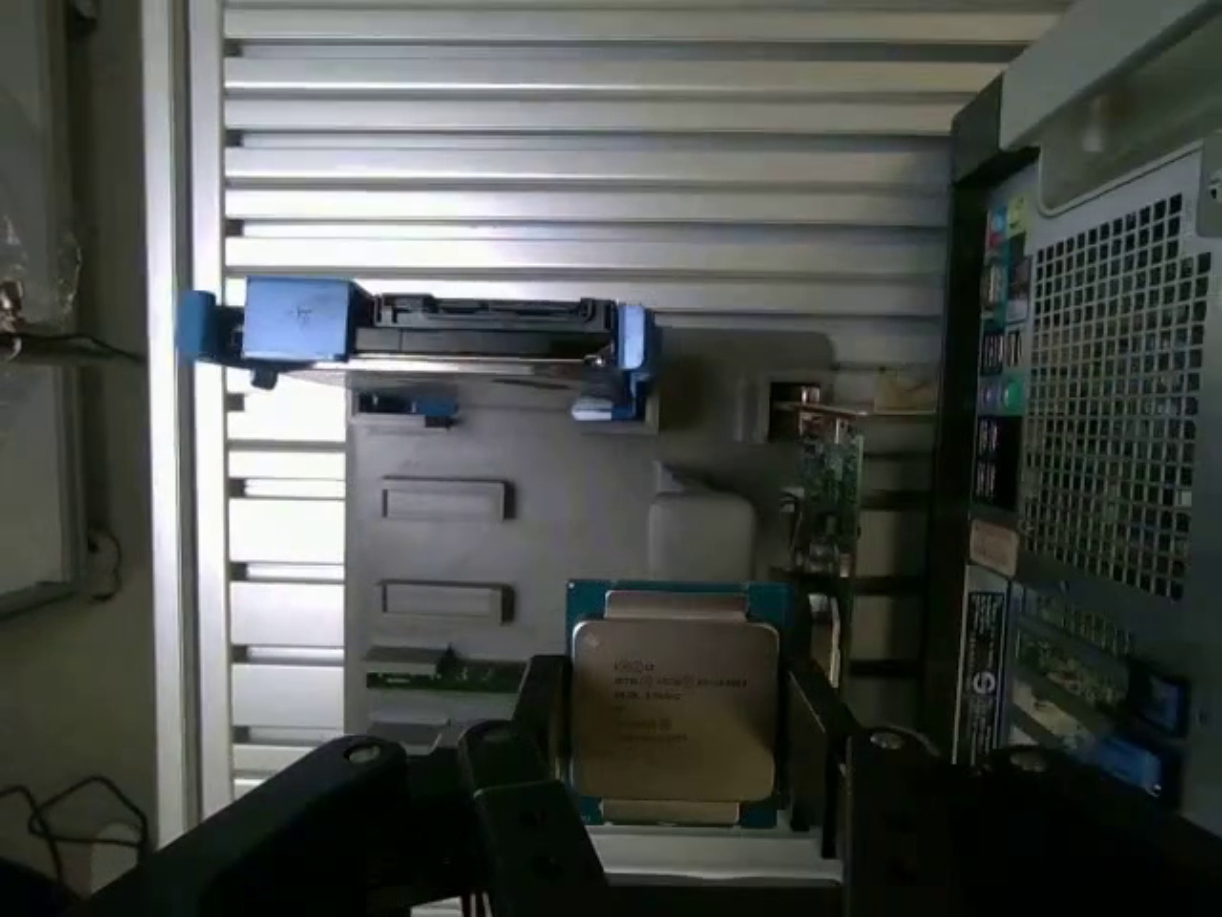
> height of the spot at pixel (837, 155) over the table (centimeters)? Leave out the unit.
0
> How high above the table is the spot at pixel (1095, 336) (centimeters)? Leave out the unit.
9
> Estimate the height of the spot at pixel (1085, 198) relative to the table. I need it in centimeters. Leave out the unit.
9
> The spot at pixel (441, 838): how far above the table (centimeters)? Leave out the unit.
25
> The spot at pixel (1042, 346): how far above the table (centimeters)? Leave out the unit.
6
